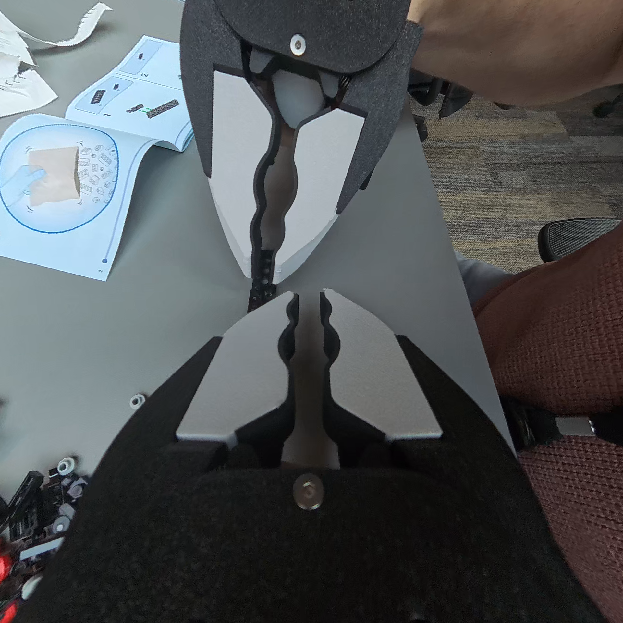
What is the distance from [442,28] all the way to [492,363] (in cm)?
22.6

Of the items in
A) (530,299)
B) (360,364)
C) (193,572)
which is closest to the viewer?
(193,572)

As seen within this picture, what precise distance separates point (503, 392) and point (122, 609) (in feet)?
0.69

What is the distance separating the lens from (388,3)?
9.2 centimetres

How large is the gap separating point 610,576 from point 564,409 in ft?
0.23

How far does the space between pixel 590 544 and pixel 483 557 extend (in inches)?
5.87

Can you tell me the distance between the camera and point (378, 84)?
106mm

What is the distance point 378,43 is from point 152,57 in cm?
27.8

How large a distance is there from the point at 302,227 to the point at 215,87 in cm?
6.6

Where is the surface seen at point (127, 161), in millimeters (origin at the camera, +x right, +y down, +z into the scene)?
(-124, -101, 177)

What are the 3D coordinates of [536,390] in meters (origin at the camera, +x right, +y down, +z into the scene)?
(0.134, 0.047, 0.155)

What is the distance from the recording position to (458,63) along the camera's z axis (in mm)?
192

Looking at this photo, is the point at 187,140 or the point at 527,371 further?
the point at 187,140

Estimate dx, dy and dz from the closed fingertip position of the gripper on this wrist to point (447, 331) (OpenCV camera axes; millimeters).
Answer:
(89, 23, 27)

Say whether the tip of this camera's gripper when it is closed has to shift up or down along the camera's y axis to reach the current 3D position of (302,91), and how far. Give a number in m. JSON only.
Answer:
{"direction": "up", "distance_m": 0.095}

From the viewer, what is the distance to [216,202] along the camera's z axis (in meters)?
0.13

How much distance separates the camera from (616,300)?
0.13 m

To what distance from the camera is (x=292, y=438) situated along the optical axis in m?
0.14

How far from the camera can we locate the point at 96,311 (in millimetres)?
164

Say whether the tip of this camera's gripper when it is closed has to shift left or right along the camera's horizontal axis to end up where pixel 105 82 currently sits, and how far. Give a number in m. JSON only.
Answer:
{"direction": "left", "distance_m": 0.185}

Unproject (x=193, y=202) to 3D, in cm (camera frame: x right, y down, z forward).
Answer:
(-8.9, -8.2, 19.7)

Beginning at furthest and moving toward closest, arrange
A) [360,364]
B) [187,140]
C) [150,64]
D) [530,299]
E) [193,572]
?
[150,64]
[187,140]
[530,299]
[360,364]
[193,572]

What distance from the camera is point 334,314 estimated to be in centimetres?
10.5

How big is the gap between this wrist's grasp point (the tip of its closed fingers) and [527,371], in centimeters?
14.5

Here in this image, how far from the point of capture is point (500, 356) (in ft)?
0.61

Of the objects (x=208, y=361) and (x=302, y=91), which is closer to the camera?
(x=208, y=361)

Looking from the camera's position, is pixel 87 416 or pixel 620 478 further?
pixel 87 416
